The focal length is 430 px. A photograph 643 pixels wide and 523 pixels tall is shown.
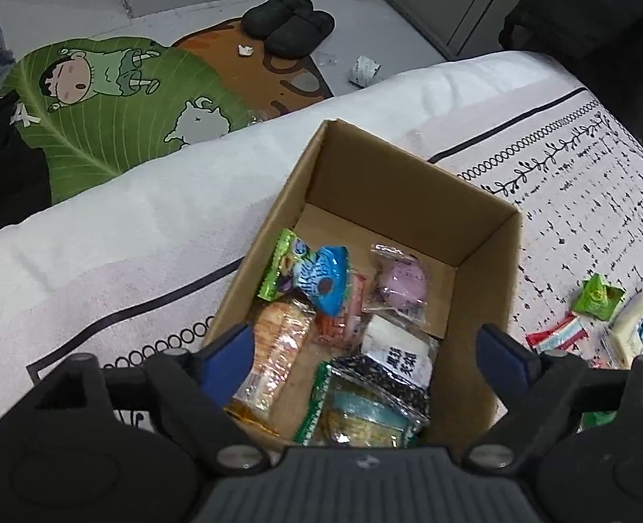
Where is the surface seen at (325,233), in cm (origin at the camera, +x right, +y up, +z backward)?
(0.3, 2.2, -34.6)

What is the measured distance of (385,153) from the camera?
11.27 inches

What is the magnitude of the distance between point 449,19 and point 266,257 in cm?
133.0

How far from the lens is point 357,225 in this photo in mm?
354

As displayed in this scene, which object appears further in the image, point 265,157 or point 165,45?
point 165,45

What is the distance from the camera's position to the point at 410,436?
268mm

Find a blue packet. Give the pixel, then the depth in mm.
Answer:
(321, 273), 284 mm

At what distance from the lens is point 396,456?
0.204 ft

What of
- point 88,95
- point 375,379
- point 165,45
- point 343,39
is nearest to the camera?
point 375,379

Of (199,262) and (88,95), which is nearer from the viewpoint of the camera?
(199,262)

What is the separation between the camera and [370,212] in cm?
33.8

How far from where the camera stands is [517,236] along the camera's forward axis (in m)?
0.27

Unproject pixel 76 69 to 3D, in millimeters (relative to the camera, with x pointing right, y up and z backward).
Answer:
(-654, 477, -907)

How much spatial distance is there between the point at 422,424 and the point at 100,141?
880 mm

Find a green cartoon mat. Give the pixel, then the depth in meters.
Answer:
[110,96], 0.896 meters

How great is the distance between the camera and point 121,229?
306 mm

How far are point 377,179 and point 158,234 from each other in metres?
0.17

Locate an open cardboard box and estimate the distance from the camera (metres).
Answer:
[417,165], 0.284 metres

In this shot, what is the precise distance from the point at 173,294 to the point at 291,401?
111 millimetres

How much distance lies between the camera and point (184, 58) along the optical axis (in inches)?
39.40

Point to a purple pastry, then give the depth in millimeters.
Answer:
[399, 286], 309 millimeters
